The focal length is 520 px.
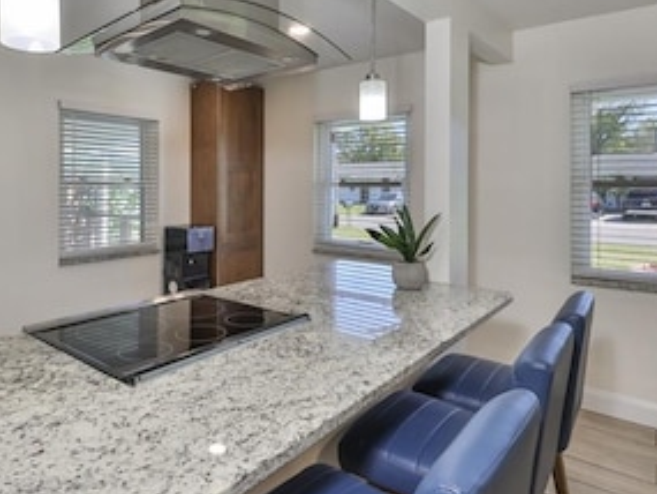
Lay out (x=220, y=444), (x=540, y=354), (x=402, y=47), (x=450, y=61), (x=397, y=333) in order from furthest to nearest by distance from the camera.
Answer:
1. (x=402, y=47)
2. (x=450, y=61)
3. (x=397, y=333)
4. (x=540, y=354)
5. (x=220, y=444)

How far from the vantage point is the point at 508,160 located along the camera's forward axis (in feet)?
11.6

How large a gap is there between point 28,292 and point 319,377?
9.37 ft

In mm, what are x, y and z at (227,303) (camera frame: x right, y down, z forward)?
(-388, 192, 1896)

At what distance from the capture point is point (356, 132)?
416cm

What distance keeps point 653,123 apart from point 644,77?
26cm

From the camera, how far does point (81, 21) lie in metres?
2.82

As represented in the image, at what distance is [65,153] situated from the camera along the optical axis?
344cm

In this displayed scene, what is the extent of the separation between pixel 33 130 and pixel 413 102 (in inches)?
106

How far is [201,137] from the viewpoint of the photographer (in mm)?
4199

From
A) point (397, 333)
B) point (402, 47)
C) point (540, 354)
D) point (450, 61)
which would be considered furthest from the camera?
point (402, 47)

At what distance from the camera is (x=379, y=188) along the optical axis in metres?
4.11

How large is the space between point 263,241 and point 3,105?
2347mm

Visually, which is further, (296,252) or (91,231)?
(296,252)

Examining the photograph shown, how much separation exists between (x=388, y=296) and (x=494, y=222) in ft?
5.51

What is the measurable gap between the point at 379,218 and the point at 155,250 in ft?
5.93

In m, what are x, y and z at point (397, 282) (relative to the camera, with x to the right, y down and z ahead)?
(0.26, 0.13, 2.37)

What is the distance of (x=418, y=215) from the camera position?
3.95 m

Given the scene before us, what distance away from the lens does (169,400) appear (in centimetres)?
109

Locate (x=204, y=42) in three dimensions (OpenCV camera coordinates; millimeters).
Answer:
(-441, -709, 1687)

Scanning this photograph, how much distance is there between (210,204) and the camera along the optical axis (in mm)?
4204

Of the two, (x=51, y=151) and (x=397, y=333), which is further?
(x=51, y=151)

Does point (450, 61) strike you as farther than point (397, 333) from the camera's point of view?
Yes
